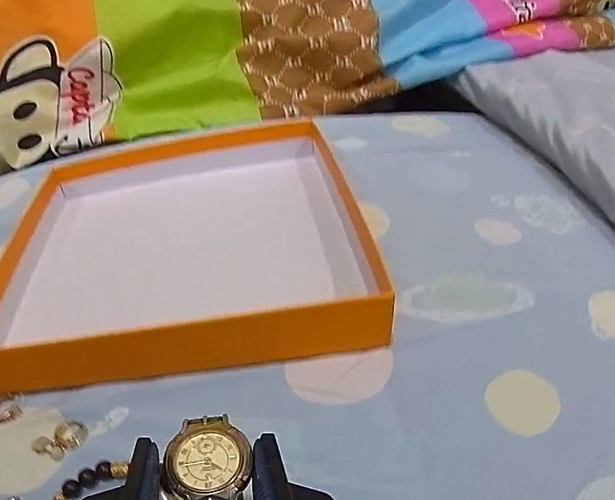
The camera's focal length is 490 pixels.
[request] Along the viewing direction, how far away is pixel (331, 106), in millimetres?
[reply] Estimated at 481 millimetres.
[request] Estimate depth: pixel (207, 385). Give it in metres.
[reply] The camera is 0.209 metres from pixel (207, 385).
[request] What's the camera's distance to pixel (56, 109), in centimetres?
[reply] Close to 46.6 centimetres.
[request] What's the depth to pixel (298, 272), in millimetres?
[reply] Around 272 millimetres.
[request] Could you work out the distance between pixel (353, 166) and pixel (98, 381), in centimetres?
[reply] Straight line: 24.0 centimetres.
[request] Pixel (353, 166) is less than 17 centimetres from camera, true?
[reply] no
